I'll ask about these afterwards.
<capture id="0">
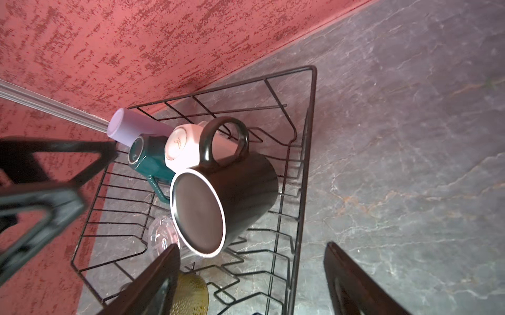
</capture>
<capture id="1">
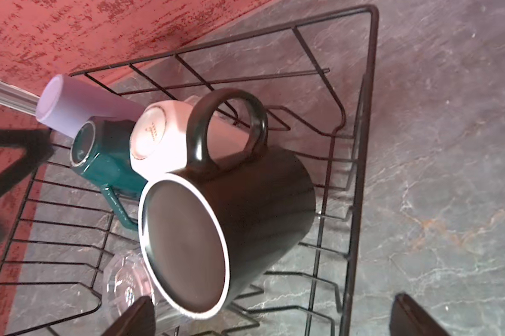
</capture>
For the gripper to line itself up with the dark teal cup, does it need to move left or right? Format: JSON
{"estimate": "left"}
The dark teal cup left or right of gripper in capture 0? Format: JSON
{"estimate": "left"}
